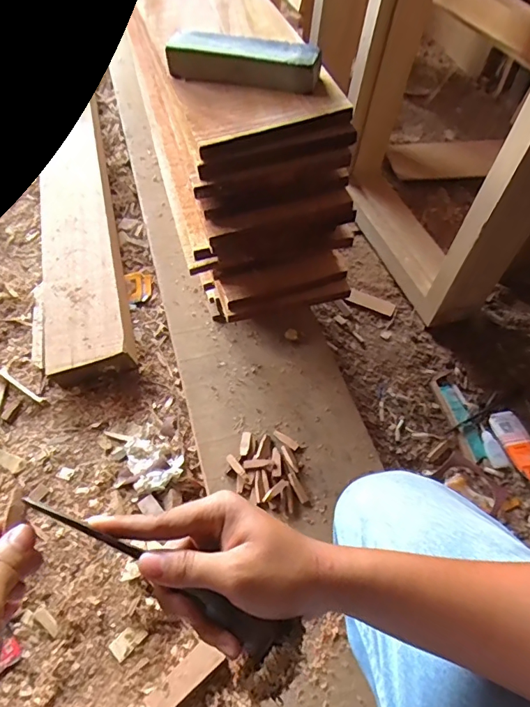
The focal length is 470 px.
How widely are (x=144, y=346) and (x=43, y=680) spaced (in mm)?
532

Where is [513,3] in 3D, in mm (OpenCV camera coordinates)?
(454, -640, 857)

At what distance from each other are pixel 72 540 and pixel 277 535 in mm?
548

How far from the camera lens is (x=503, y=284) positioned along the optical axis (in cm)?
95.8

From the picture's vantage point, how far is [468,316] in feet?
2.95

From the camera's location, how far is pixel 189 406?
807 mm

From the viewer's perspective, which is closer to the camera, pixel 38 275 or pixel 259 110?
pixel 259 110

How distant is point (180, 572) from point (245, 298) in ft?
1.57

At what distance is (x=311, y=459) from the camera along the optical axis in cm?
74.8

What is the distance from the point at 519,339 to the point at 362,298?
30.9 cm

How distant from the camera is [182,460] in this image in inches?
29.85

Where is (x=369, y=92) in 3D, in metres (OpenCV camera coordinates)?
(0.215, -0.538, 0.966)

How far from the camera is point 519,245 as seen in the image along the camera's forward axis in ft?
2.82

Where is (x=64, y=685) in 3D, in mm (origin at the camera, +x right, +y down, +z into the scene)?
(-265, 439, 621)

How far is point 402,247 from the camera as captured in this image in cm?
96.9

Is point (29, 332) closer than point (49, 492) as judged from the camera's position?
No

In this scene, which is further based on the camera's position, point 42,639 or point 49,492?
point 49,492

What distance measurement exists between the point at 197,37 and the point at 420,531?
2.057 feet

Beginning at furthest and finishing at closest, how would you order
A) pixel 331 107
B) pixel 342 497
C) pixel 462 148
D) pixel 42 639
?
pixel 462 148 → pixel 42 639 → pixel 331 107 → pixel 342 497

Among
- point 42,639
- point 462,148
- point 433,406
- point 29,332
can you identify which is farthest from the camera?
point 462,148

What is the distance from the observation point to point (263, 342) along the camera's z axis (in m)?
0.87

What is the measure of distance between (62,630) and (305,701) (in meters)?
0.34

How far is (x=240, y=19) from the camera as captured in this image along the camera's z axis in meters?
0.69
